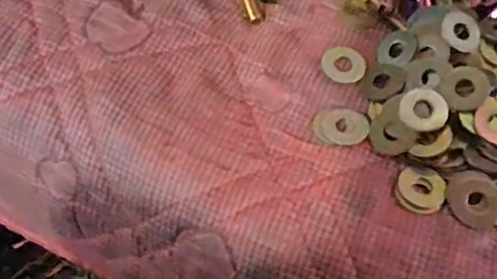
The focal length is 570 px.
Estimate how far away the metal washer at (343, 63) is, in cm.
32.1
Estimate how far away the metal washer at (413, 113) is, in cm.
29.7
